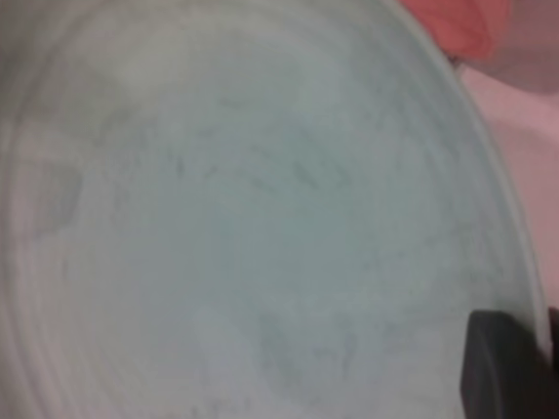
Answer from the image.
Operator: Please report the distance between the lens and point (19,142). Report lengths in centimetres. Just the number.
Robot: 20.7
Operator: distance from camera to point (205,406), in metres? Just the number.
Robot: 0.182
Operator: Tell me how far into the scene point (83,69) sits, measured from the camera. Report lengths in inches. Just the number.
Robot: 7.6
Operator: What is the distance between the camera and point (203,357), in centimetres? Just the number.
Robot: 18.3
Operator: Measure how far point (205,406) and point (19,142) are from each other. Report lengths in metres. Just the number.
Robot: 0.110
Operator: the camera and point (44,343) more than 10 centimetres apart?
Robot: Yes
